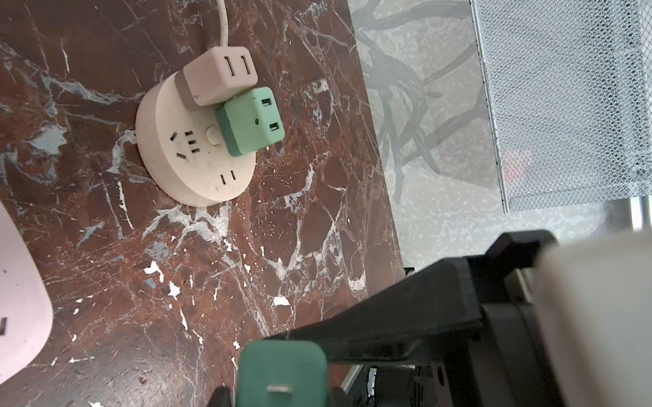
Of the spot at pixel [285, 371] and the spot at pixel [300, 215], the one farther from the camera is the spot at pixel [300, 215].
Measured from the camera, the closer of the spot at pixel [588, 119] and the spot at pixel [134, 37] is the spot at pixel [134, 37].
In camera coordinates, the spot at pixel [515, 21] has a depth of 56.5 centimetres.
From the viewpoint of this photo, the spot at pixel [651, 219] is 54.6 centimetres away.
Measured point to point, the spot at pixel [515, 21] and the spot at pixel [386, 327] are 61.9 centimetres apart.
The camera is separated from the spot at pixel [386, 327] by 10.1 centimetres.
